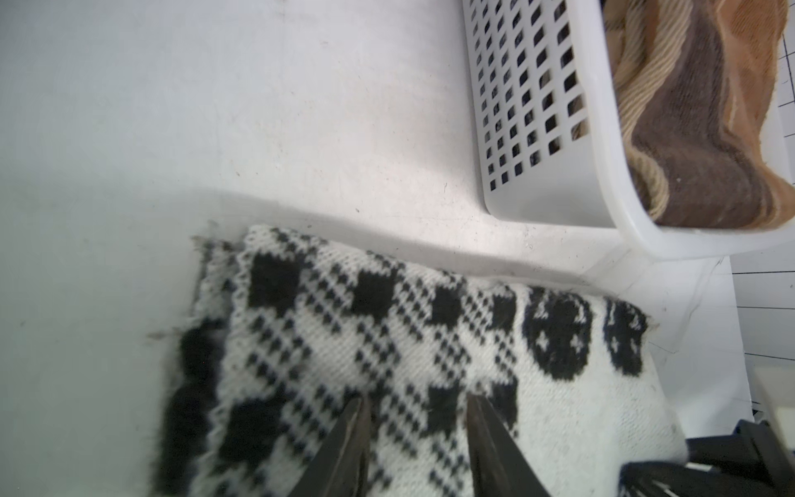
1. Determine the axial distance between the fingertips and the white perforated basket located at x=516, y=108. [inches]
4 inches.
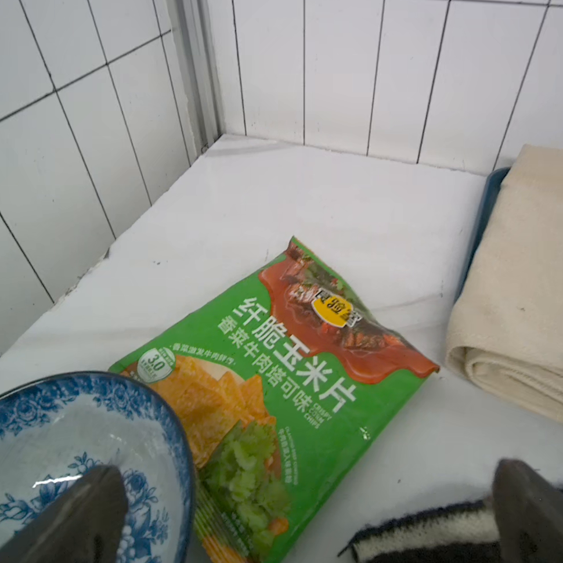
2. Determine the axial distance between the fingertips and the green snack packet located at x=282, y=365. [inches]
4 inches.
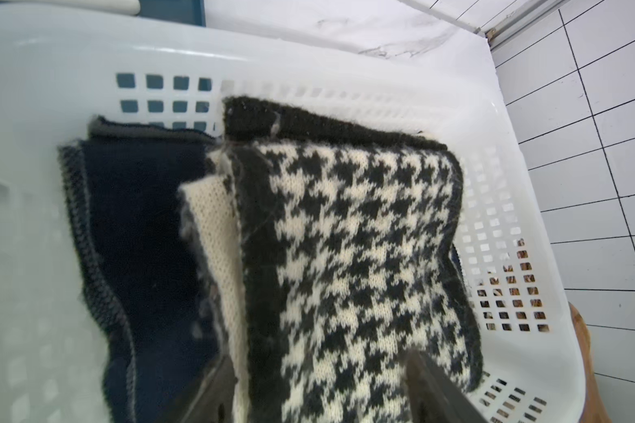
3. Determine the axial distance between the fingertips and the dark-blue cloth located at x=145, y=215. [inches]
2 inches.
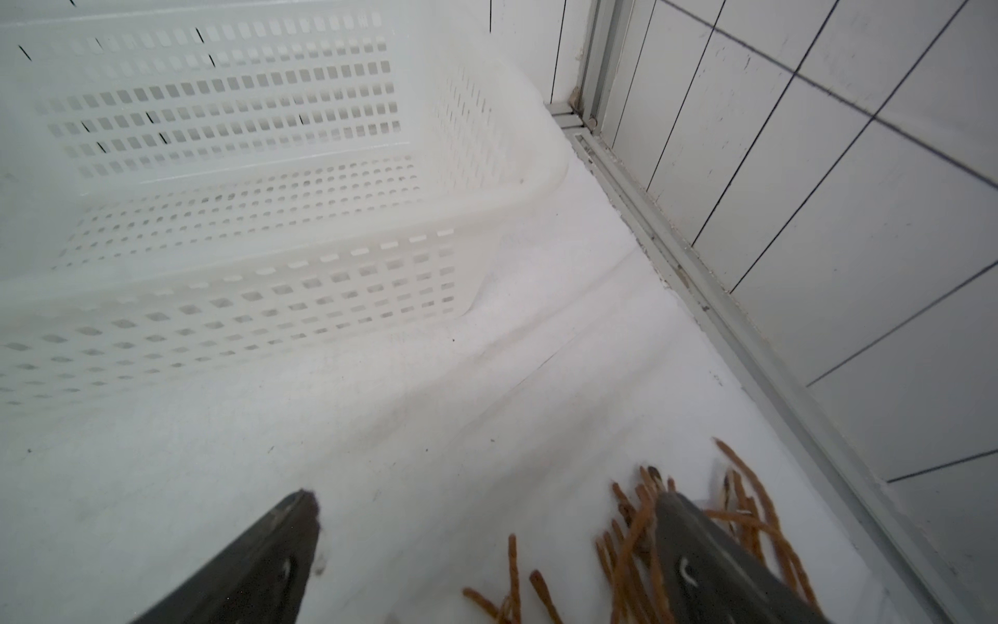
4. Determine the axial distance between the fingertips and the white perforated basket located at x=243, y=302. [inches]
3 inches.
